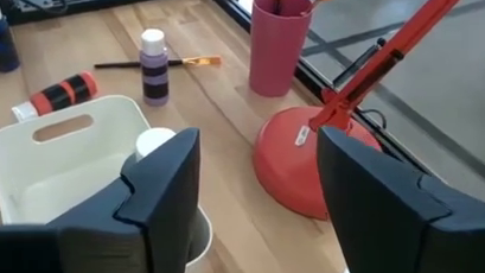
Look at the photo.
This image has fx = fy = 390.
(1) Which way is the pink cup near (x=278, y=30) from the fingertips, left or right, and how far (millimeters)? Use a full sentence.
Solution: The lateral move that lines the hand up with the pink cup near (x=278, y=30) is 46 mm to the right.
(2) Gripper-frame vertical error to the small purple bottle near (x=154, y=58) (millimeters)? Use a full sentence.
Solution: The up/down offset of the small purple bottle near (x=154, y=58) from the tool axis, in the end effector's frame, is 82 mm down.
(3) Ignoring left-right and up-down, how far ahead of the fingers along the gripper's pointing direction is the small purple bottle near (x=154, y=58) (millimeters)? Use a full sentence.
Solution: Along the gripper's pointing direction, the small purple bottle near (x=154, y=58) lies ahead of the fingertips by 343 mm.
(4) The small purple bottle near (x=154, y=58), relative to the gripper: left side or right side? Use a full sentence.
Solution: Horizontally, the small purple bottle near (x=154, y=58) is offset from the gripper to the left.
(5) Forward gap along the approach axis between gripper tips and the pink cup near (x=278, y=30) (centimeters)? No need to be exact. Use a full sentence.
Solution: To be level with the pink cup near (x=278, y=30), the gripper must still advance 36 cm.
